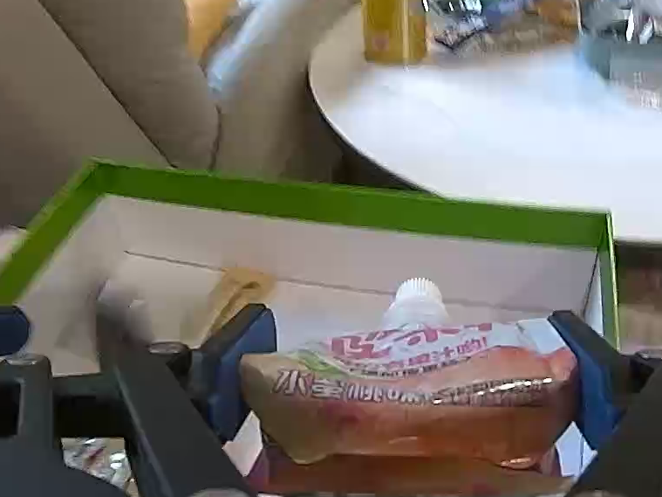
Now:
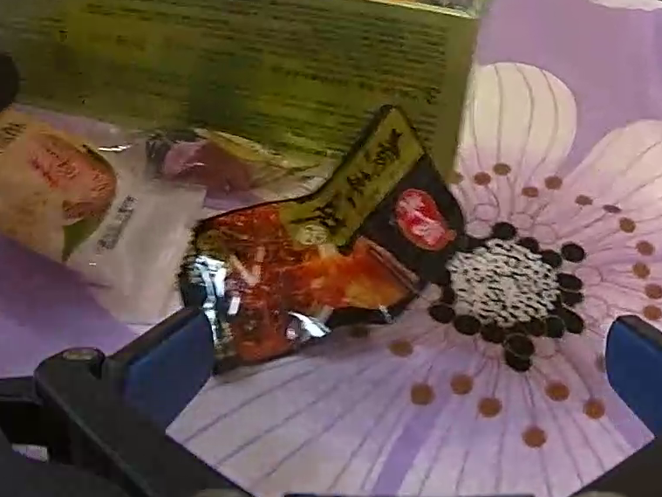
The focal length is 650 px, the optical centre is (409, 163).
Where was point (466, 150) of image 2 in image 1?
out of view
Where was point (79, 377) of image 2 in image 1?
on the gripper
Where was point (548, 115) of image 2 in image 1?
out of view
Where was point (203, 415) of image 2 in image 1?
out of view
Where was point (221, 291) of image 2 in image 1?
out of view
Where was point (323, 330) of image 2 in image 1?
out of view
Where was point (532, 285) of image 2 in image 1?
out of view
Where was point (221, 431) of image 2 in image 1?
out of view
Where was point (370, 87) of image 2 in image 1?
out of view
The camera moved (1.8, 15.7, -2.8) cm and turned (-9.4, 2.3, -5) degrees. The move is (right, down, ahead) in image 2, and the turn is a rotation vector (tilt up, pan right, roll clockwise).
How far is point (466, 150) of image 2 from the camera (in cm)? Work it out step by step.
In image 1: out of view, so can't triangulate
Depth ≈ 23.6 cm
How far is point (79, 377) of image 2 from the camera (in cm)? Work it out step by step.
In image 1: it moves with the camera, so can't triangulate
Depth ≈ 7.7 cm
